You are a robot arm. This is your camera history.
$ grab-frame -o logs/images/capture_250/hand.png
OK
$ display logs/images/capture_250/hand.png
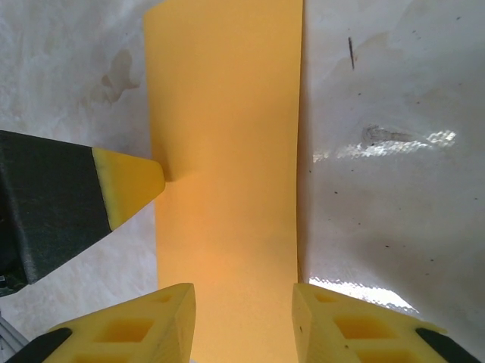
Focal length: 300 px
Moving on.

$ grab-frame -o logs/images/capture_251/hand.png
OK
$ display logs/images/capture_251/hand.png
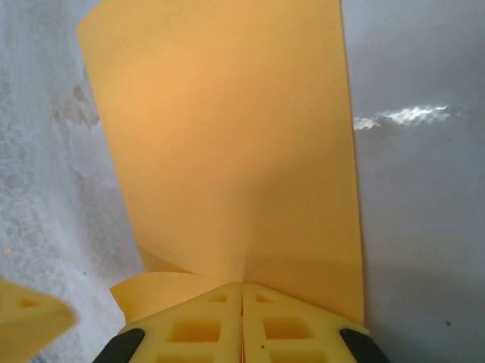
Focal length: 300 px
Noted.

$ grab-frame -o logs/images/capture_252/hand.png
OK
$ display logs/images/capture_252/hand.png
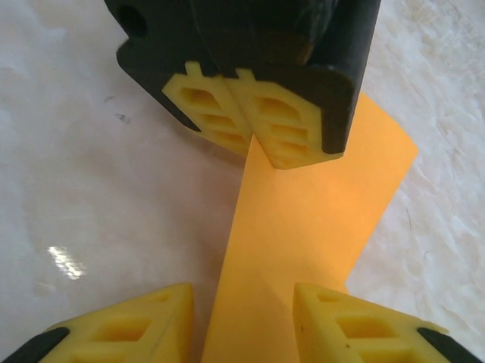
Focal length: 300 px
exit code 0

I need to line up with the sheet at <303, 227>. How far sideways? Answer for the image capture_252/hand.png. Right: 2.6 cm.
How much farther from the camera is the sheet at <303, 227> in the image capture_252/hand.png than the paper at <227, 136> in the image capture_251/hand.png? 4.9 cm.
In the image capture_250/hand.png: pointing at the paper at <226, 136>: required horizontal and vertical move Left: 0.8 cm and up: 3.3 cm.
